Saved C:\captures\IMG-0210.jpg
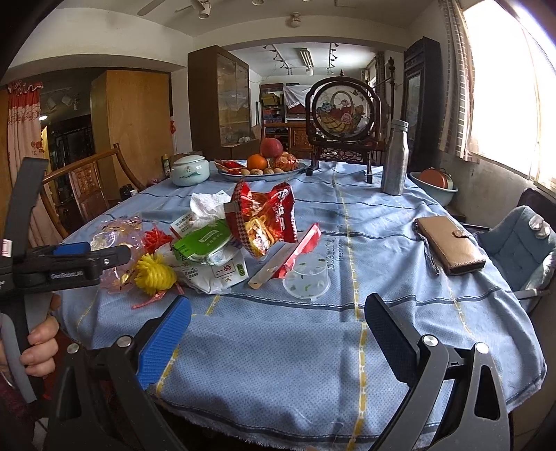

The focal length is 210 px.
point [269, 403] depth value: 11.4 cm
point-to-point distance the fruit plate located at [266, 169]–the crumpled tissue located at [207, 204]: 41.4 cm
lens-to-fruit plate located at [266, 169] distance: 65.6 cm
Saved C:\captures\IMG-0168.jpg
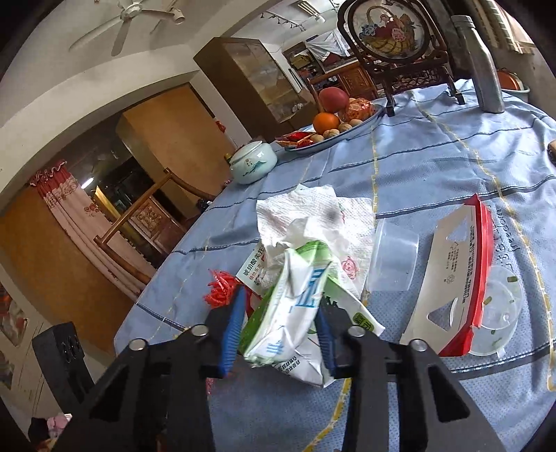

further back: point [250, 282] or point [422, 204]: Point [422, 204]
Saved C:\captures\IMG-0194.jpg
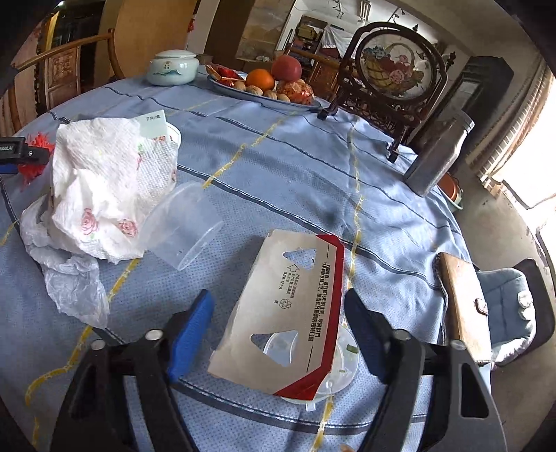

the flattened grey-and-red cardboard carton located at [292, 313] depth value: 11.1 cm
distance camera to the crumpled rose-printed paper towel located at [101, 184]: 8.8 cm
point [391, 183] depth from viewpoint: 34.1 cm
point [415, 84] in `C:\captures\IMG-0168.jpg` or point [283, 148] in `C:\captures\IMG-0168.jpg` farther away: Point [283, 148] in `C:\captures\IMG-0168.jpg`
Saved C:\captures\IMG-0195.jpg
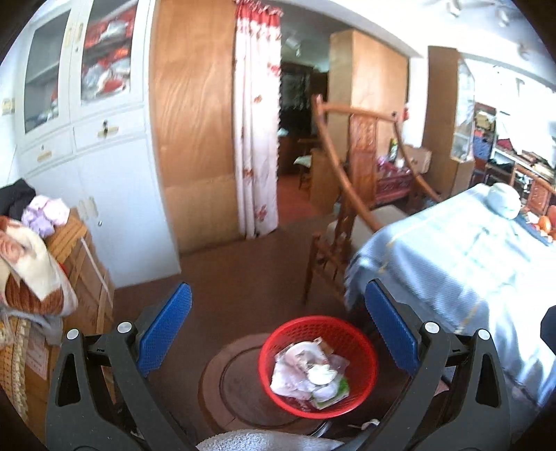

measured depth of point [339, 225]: 71.2 cm
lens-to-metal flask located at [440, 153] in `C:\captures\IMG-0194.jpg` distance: 31.1 cm
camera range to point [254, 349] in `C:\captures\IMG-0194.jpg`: 9.3 cm
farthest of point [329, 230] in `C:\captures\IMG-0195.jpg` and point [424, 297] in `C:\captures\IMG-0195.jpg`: Point [329, 230] in `C:\captures\IMG-0195.jpg`
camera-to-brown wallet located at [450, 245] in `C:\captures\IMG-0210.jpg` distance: 26.3 cm
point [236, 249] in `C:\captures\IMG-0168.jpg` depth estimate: 33.0 cm
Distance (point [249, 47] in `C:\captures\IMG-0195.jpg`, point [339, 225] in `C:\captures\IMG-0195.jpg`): 130.3 cm
